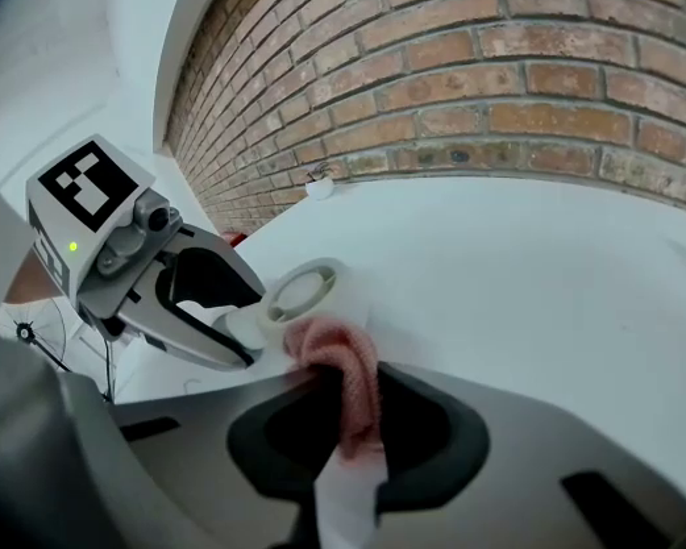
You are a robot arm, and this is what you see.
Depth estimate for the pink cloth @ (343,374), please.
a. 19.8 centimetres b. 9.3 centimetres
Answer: b.
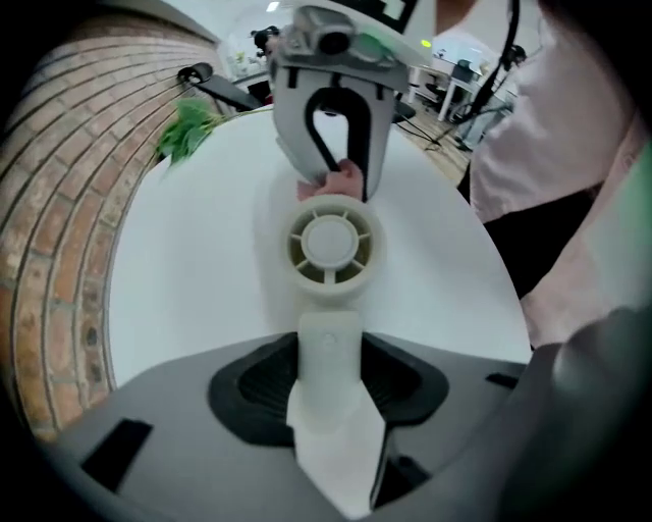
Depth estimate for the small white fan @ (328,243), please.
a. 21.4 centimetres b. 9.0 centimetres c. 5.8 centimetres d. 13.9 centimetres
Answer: b.
